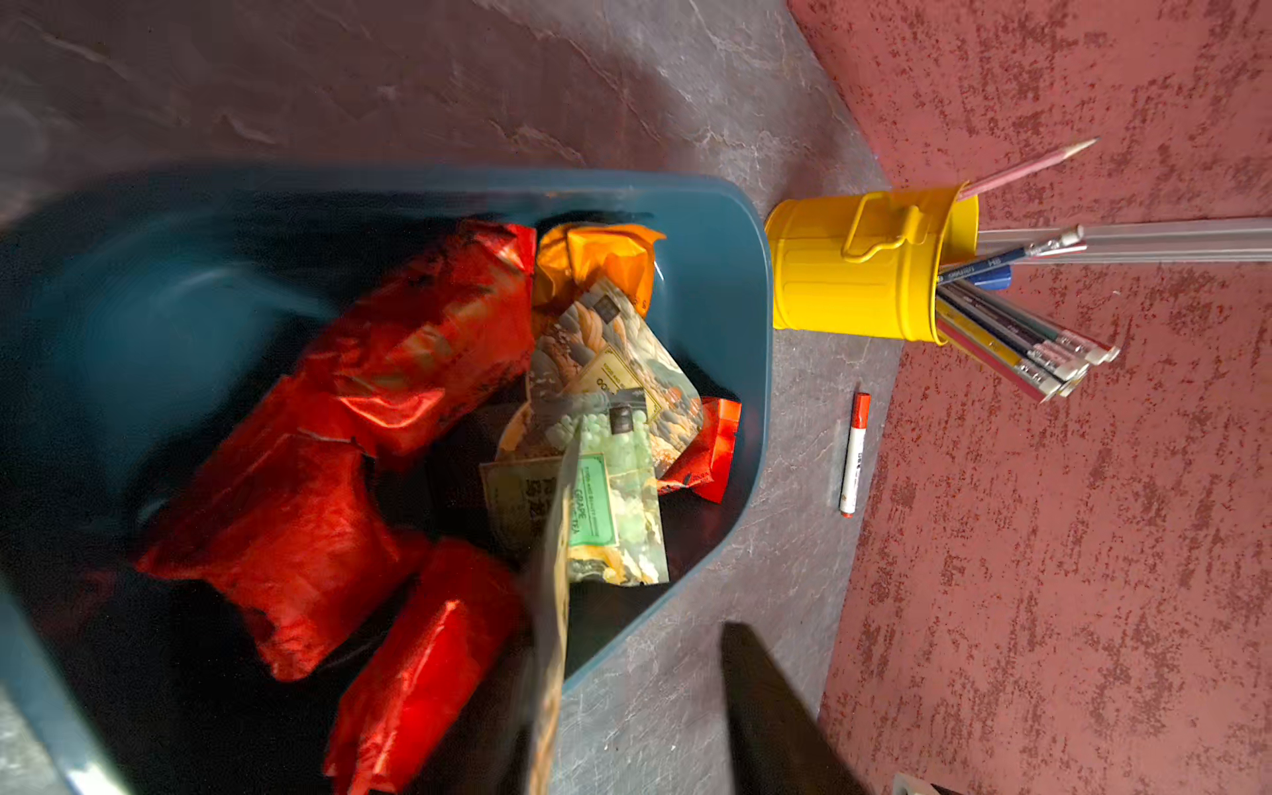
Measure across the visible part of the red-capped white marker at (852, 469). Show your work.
Real span ≈ 14.3 cm
Edge pixels: (846, 517), (863, 393)
Apparent span = sqrt((863 - 846)^2 + (517 - 393)^2) = 125 px
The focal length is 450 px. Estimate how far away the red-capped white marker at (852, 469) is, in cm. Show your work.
Depth = focal length * real span / apparent span = 450 * 14.3 / 125 = 51.5 cm
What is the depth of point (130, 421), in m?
0.117
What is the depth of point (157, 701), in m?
0.104
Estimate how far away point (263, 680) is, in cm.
14.4
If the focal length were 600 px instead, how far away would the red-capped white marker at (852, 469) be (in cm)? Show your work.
Depth = focal length * real span / apparent span = 600 * 14.3 / 125 = 68.6 cm
